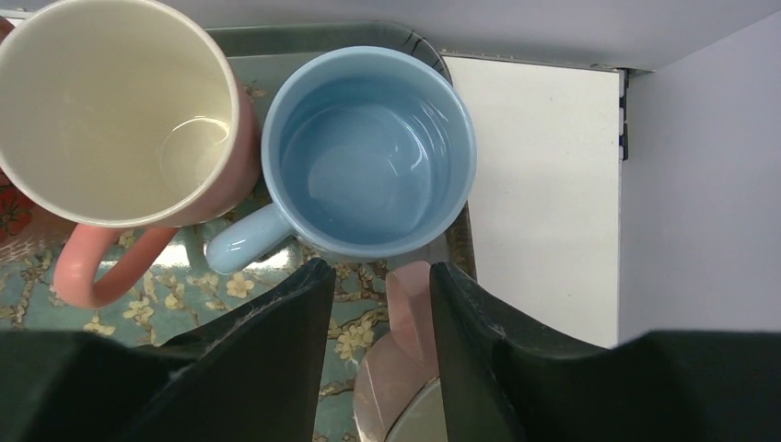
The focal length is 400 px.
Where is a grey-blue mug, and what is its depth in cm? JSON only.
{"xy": [369, 149], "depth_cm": 24.9}
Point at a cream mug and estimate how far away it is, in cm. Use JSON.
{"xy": [128, 124], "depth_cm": 18.5}
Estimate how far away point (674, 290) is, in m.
0.275
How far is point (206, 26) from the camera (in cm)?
24.4
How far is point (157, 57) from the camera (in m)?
0.161
